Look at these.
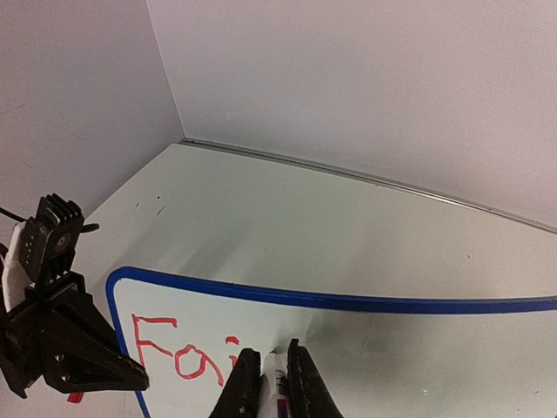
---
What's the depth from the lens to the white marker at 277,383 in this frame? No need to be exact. 3 in
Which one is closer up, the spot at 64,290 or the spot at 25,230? The spot at 25,230
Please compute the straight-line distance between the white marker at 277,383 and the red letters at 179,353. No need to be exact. 4 in
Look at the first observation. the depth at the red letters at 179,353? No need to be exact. 6 in
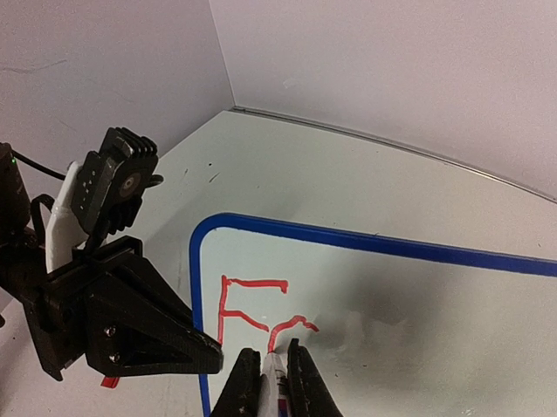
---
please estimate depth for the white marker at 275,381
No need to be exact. 3 in
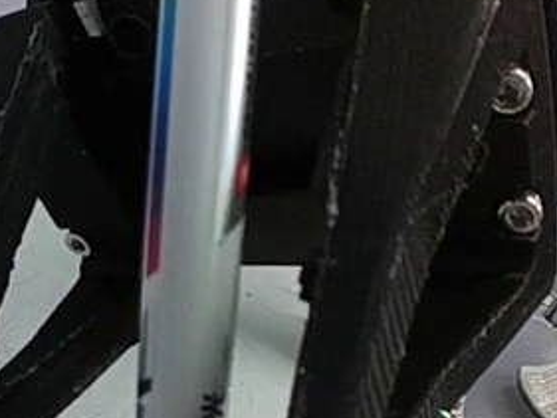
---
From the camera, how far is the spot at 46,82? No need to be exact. 4 in
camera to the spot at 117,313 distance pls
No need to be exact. 5 in
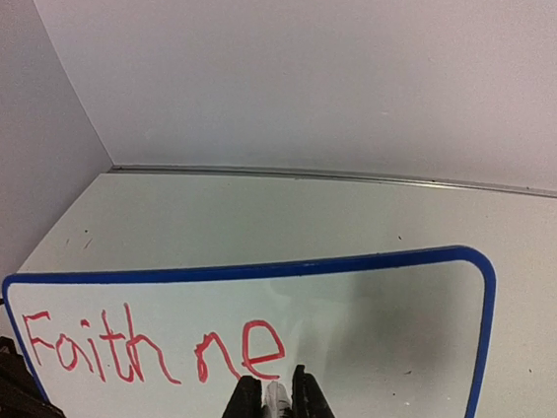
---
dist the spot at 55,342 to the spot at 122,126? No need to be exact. 23 in
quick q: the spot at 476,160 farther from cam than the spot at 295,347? Yes
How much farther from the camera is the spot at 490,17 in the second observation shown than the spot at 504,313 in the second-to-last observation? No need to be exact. 7 in
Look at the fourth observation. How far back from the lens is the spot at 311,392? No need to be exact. 3 in
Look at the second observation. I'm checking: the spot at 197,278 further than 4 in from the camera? Yes
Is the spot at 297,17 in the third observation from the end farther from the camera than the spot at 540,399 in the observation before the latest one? No
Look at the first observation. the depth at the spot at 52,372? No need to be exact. 6 in
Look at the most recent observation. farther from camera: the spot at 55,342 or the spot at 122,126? The spot at 122,126
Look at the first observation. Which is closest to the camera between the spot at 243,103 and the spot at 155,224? The spot at 155,224
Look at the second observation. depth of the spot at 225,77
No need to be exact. 25 in
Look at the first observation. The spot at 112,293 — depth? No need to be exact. 6 in
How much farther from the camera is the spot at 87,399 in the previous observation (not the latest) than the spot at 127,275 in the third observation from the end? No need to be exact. 11 in
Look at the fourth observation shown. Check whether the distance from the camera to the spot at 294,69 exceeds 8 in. Yes
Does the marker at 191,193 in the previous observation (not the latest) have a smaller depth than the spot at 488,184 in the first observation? Yes
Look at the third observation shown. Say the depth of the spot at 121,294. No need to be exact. 5 in
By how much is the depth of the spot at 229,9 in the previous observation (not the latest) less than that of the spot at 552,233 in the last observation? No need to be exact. 11 in
